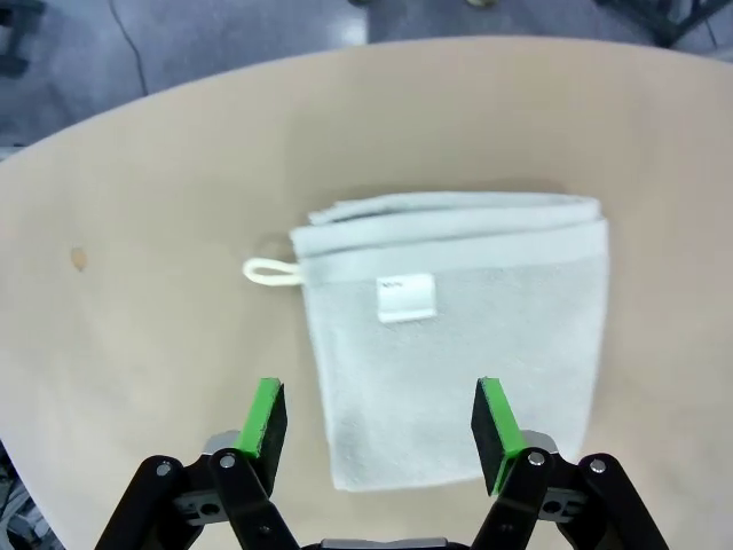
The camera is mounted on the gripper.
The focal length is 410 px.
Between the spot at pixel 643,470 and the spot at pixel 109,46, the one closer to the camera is the spot at pixel 643,470.
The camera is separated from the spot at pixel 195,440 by 29.9 centimetres.
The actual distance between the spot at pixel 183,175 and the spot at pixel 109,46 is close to 131.9 centimetres.
